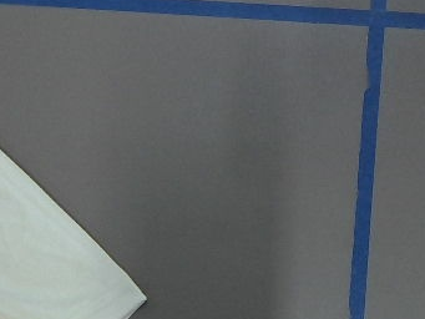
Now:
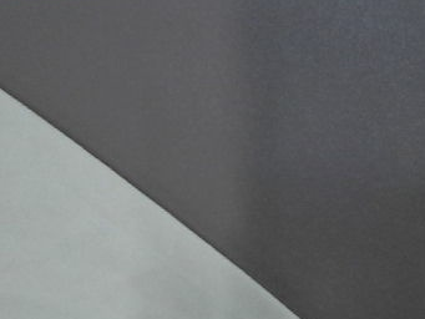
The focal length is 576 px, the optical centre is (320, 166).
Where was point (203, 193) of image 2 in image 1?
[14, 133]
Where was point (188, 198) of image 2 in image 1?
[6, 134]
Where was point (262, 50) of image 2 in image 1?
[54, 54]
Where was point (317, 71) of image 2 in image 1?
[83, 71]
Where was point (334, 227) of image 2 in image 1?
[83, 158]
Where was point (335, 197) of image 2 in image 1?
[85, 142]
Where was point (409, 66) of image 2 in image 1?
[134, 74]
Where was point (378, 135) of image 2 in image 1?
[112, 111]
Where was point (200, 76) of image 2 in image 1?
[17, 65]
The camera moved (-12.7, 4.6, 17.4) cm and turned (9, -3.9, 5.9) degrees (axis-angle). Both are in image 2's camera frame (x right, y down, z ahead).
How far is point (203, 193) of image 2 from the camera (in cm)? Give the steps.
Match in image 1: (14, 133)
Lens distortion: small
Corrected for the turn = (14, 133) rotated by (-9, 3.9, -5.9) degrees = (63, 252)
Disparity in x = 63 - 203 = -140 px
Pixels from centre = 63 - 320 = -257 px
Depth = (focal length · move right - pixels from centre · move ahead) / disparity = (576 · (-12.7) - (-257) · 17.4) / (-140) = (-7315.2 - (-4471.8)) / (-140) = -2843.4 / (-140) = 20.3 cm
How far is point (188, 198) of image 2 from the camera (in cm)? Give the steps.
Match in image 1: (6, 134)
Lens distortion: small
Corrected for the turn = (6, 134) rotated by (-9, 3.9, -5.9) degrees = (56, 254)
Disparity in x = 56 - 188 = -132 px
Pixels from centre = 56 - 320 = -264 px
Depth = (focal length · move right - pixels from centre · move ahead) / disparity = (576 · (-12.7) - (-264) · 17.4) / (-132) = (-7315.2 - (-4593.6)) / (-132) = -2721.6 / (-132) = 20.6 cm
